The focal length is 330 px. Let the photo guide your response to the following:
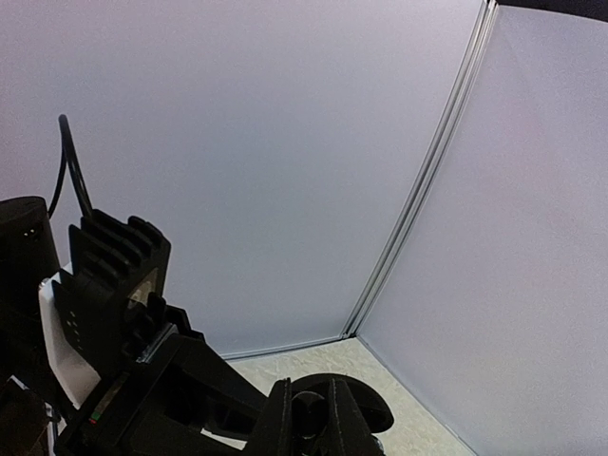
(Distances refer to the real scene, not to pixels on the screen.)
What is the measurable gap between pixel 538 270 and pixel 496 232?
0.120m

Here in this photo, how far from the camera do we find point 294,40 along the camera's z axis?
422 mm

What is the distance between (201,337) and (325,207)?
46.9cm

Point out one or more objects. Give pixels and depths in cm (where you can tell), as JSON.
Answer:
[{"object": "lid", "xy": [366, 410]}, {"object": "small dark round earbud", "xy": [308, 407], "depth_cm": 8.2}]

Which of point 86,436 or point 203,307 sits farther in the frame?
point 203,307

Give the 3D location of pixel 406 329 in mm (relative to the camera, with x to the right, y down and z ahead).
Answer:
(244, 248, 736)

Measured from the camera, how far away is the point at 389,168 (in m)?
0.662

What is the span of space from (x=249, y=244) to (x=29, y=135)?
389 millimetres

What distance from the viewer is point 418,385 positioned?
2.245ft

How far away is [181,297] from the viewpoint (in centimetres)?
52.6

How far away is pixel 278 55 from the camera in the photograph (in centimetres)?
42.3

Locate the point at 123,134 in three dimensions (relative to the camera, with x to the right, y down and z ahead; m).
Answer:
(-0.235, -0.120, 0.364)

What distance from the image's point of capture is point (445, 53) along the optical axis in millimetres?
593

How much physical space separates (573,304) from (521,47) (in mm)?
548

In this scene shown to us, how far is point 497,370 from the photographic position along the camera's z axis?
542 mm

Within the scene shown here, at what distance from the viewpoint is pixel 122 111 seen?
0.349 metres

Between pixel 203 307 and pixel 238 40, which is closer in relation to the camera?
pixel 238 40

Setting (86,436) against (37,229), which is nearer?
(86,436)
